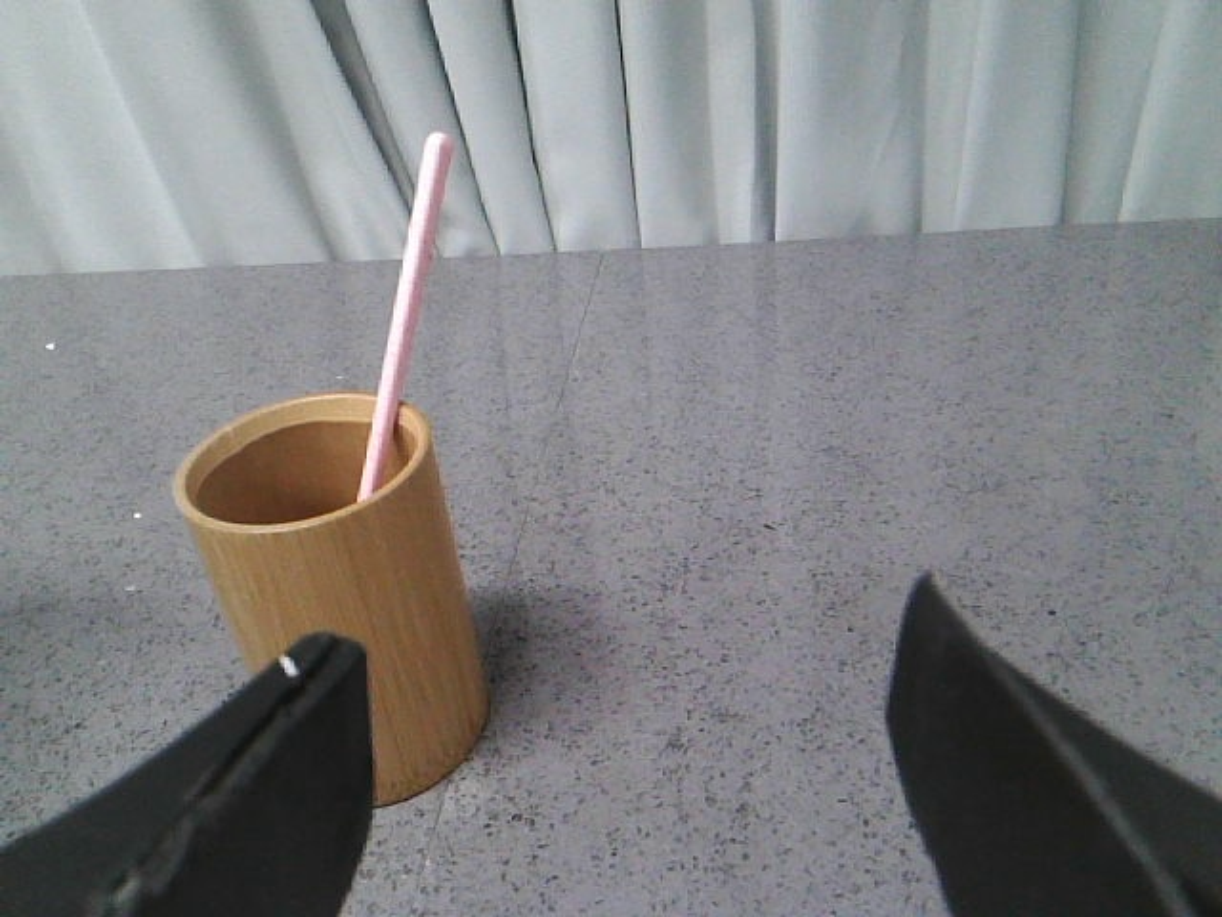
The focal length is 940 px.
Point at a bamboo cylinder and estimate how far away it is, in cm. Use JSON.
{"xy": [302, 558], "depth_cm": 28.2}
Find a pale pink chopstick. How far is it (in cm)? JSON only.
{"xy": [440, 148], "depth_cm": 31.4}
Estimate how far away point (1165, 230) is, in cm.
69.6
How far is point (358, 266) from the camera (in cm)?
79.3
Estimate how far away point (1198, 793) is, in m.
0.07
